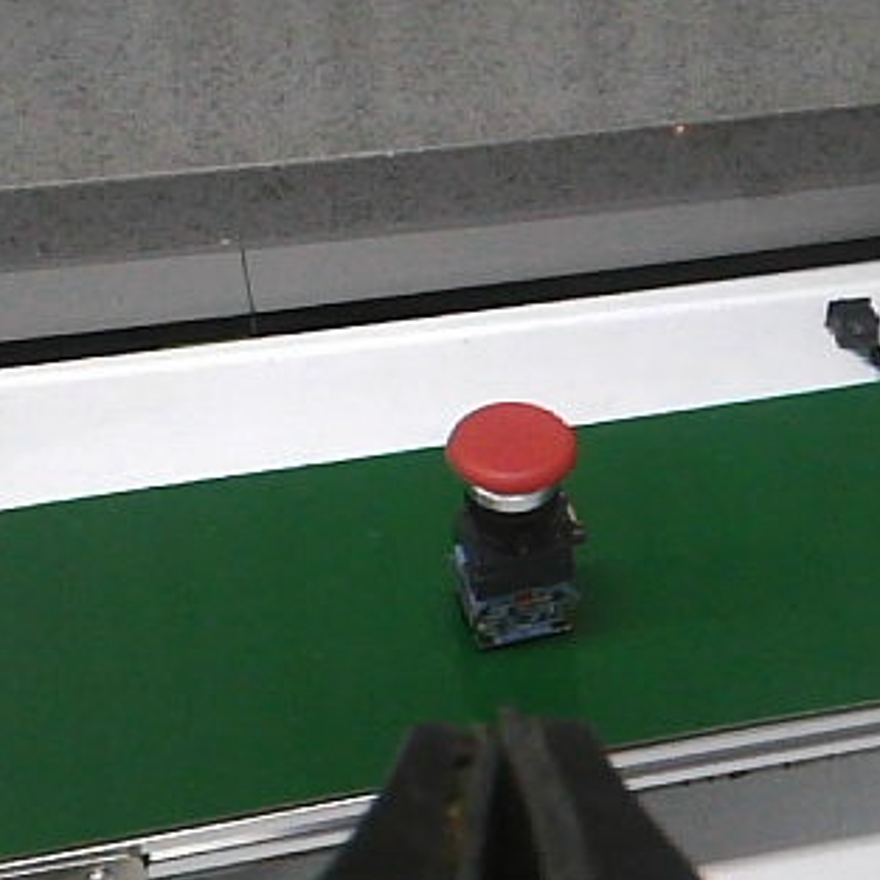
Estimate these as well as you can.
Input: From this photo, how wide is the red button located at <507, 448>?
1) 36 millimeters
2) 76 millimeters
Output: 1
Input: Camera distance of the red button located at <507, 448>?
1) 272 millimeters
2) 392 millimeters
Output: 2
